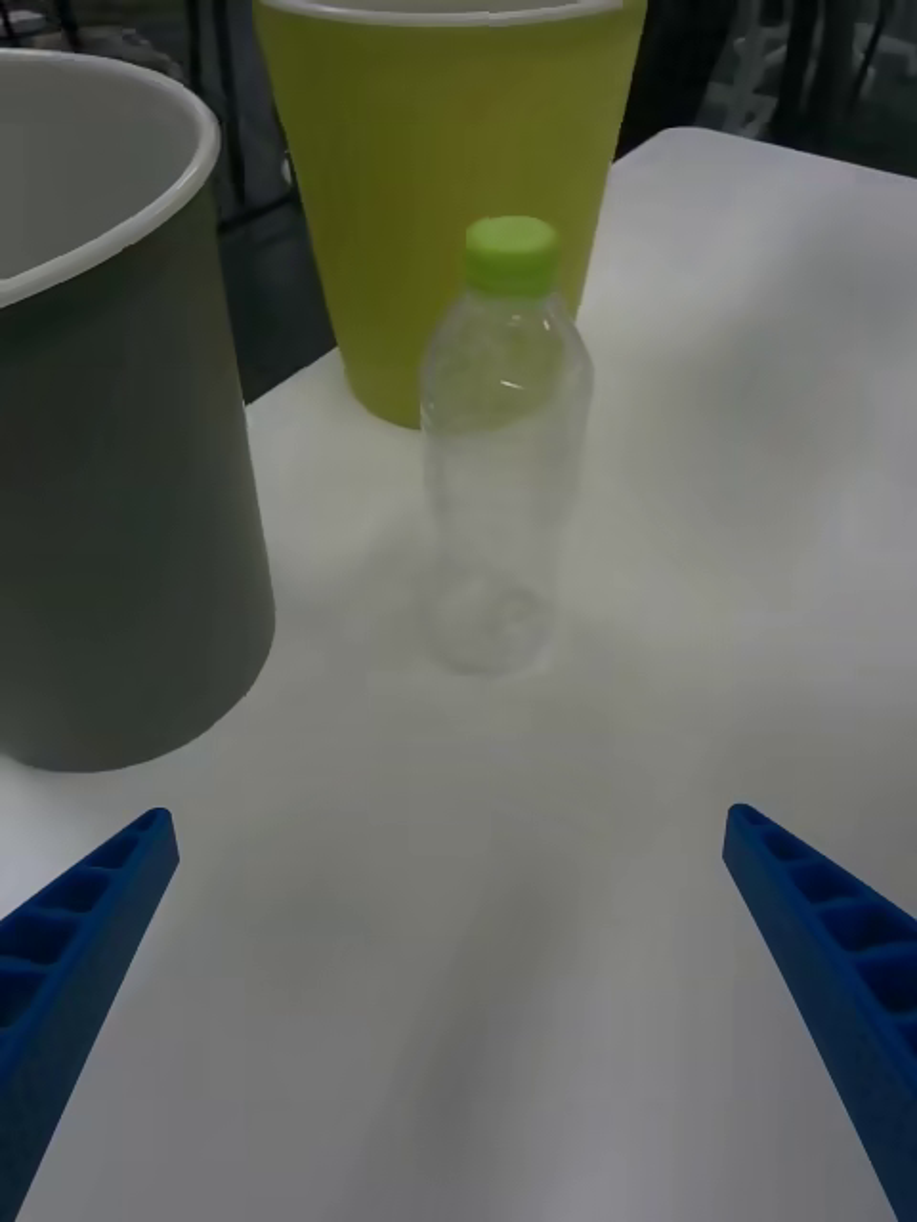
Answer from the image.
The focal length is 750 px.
breadth of the bottle (cm) = 6.0
